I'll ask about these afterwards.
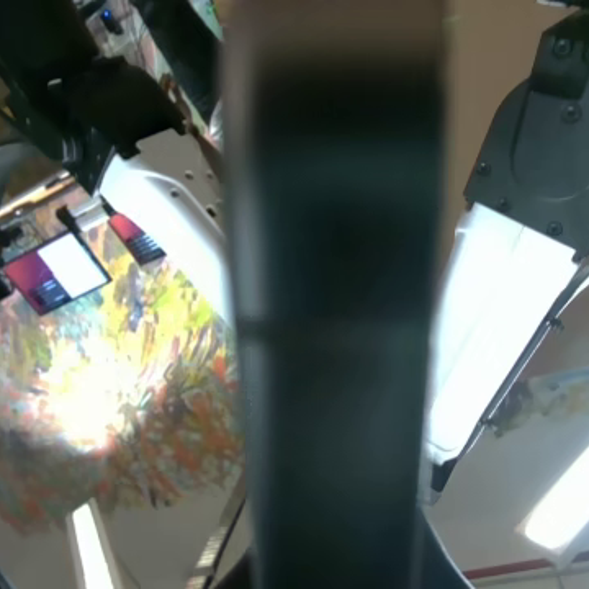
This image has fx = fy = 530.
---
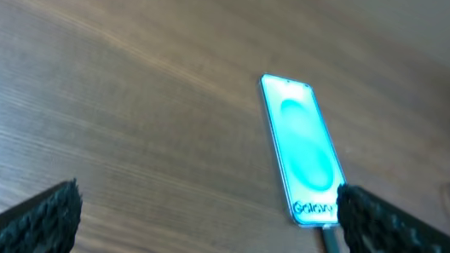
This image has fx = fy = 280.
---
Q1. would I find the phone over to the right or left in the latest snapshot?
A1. right

